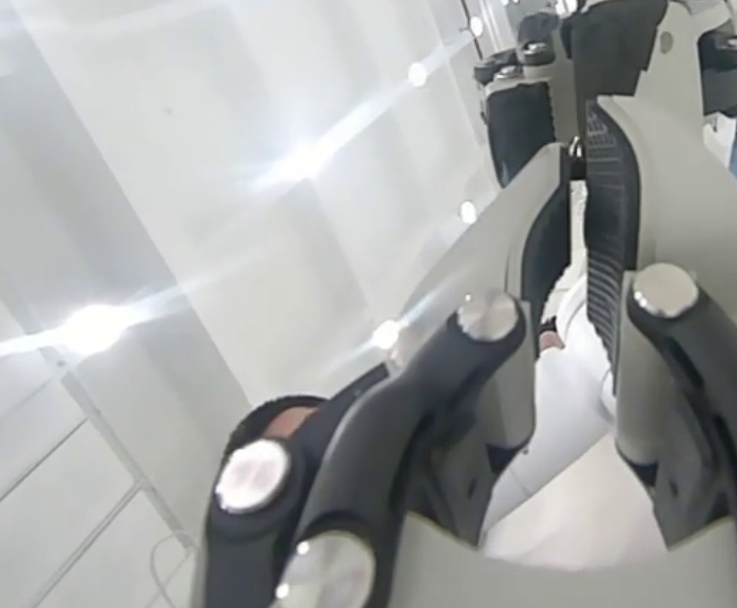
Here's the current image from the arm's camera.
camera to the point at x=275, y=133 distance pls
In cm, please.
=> 579.9 cm
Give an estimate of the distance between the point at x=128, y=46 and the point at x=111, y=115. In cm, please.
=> 52.9 cm
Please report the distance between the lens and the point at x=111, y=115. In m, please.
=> 5.025 m
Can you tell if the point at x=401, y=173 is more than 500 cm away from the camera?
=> yes
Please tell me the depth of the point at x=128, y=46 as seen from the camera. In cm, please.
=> 502.4 cm
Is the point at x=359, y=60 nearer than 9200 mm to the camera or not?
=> yes
